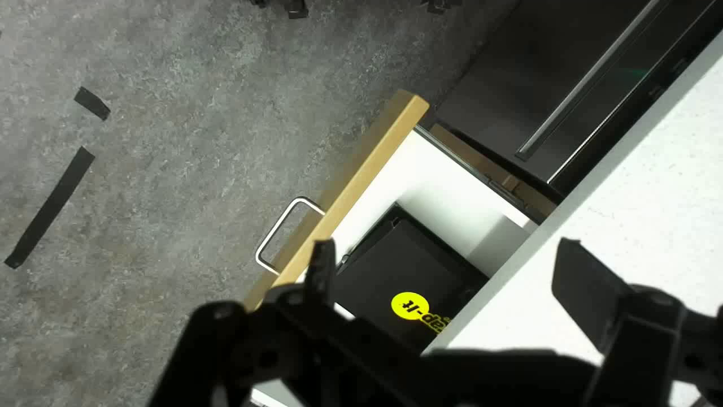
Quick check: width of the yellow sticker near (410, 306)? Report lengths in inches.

1.9

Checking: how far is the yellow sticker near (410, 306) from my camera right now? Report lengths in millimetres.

542

